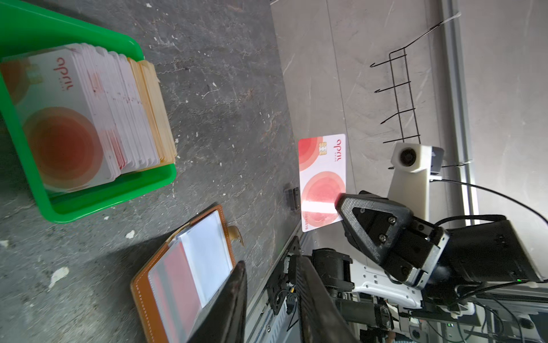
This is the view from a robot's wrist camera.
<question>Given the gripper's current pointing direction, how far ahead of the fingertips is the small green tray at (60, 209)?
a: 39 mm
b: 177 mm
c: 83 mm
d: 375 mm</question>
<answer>a</answer>
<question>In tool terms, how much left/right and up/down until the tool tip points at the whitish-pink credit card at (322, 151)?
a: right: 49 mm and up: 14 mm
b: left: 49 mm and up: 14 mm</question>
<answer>a</answer>
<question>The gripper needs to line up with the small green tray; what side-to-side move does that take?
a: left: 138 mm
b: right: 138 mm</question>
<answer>a</answer>
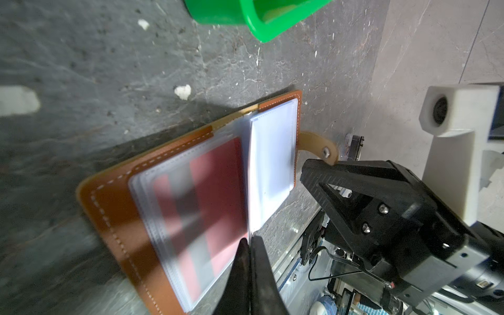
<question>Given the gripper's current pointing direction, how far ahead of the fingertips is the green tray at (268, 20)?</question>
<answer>11 mm</answer>
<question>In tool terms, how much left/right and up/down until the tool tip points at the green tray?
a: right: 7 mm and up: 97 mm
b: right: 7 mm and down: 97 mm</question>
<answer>a</answer>
